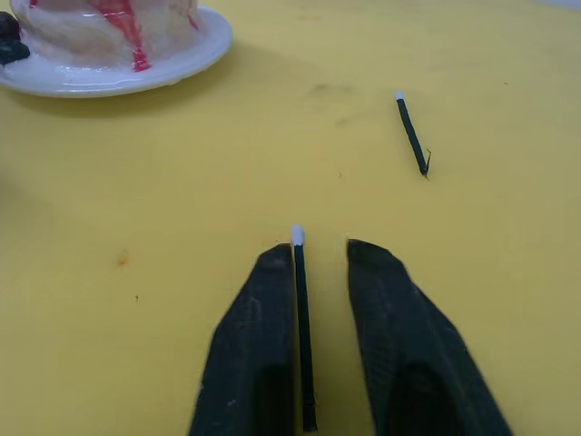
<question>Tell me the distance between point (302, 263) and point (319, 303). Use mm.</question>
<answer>13 millimetres.</answer>
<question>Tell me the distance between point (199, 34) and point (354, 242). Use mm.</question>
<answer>143 millimetres.</answer>
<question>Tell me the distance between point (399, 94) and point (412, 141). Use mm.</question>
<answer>40 millimetres.</answer>
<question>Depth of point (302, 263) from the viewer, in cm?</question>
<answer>10.2 centimetres.</answer>
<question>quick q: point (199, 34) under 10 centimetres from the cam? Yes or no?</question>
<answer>No.</answer>
